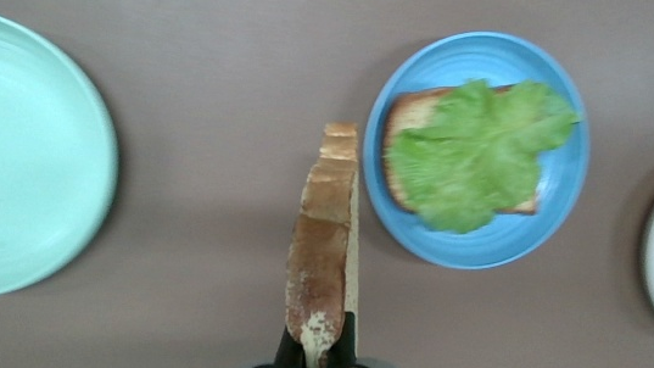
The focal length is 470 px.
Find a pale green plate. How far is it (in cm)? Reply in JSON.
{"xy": [29, 157], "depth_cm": 34.1}
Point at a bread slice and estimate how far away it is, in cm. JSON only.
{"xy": [319, 240], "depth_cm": 13.5}
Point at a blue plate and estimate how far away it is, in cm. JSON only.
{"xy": [565, 193], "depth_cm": 41.9}
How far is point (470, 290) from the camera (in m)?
0.432
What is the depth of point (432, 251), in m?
0.401
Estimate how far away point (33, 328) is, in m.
0.363
